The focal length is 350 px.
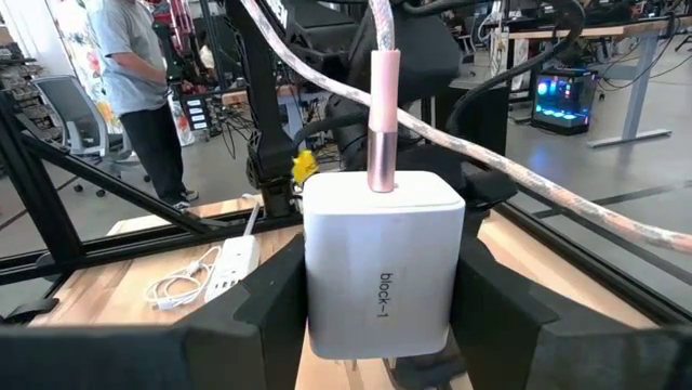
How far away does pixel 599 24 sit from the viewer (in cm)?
254.6

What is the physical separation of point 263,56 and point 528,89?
158.10 inches

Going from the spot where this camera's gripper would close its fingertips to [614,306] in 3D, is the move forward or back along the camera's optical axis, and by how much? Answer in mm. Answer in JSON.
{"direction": "forward", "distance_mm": 268}

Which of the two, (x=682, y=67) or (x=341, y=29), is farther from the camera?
(x=682, y=67)

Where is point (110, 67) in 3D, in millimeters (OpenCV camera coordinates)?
(-1233, -657, 1835)

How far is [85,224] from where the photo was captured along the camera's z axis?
2.471m

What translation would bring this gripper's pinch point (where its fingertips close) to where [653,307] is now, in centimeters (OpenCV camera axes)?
(30.8, 10.0, 24.8)

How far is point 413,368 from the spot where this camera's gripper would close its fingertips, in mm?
235

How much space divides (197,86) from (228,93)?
22.6 cm

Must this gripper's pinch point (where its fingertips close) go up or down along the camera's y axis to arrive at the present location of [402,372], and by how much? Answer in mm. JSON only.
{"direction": "down", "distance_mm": 138}

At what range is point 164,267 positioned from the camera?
22.22 inches

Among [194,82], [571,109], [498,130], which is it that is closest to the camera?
[194,82]

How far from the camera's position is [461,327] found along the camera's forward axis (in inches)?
3.49

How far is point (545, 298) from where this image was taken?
0.222 ft

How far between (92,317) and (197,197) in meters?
2.265

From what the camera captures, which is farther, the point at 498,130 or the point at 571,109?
the point at 571,109

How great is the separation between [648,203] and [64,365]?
2505 millimetres

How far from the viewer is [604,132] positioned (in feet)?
9.588

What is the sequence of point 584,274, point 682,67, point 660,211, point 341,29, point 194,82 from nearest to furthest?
1. point 341,29
2. point 584,274
3. point 660,211
4. point 194,82
5. point 682,67

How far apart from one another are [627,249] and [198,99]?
245.2cm

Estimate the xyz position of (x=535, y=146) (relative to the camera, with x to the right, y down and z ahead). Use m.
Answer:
(1.566, -0.371, 2.849)

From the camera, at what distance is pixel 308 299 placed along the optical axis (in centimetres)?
9.0

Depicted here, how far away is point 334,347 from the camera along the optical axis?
0.091m

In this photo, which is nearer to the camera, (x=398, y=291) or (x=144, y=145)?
(x=398, y=291)

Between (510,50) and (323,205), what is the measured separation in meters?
4.551

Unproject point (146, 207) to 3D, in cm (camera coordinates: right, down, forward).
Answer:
(-32.6, 2.5, 57.6)

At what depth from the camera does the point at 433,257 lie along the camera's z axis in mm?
86
